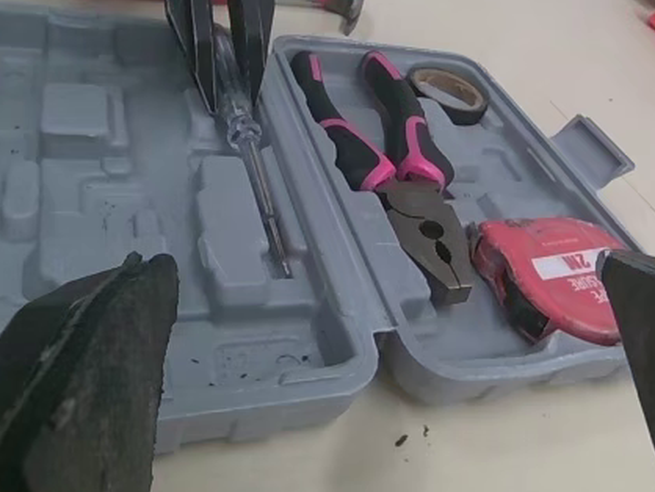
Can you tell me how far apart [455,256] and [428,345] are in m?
0.033

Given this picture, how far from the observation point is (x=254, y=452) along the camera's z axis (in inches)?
6.26

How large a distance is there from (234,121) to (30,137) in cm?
7.0

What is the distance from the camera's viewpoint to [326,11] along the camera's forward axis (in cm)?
38.1

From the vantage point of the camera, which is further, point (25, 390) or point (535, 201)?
point (535, 201)

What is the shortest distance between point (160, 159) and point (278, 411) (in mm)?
103

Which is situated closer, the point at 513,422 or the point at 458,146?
the point at 513,422

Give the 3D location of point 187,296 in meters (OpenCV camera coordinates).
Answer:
(-0.039, 0.014, 0.175)

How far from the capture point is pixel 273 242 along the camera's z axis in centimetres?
19.7

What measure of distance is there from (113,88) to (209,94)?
0.037 meters

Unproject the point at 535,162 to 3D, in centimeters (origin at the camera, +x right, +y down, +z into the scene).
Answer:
(9.6, -3.9, 27.9)

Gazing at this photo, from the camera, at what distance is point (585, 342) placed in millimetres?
198

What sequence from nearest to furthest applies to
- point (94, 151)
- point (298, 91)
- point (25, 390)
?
point (25, 390) → point (94, 151) → point (298, 91)

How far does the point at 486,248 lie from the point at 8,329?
0.175 meters

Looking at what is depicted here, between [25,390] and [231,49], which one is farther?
[231,49]

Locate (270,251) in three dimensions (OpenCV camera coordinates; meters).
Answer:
(-0.018, 0.001, 0.194)

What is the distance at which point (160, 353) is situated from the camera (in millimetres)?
94

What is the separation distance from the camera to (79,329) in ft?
0.224

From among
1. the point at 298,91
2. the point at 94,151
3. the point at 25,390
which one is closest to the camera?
the point at 25,390

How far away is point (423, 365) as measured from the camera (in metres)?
0.171

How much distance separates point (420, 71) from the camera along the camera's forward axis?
1.013 ft

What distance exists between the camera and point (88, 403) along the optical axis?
0.066 m
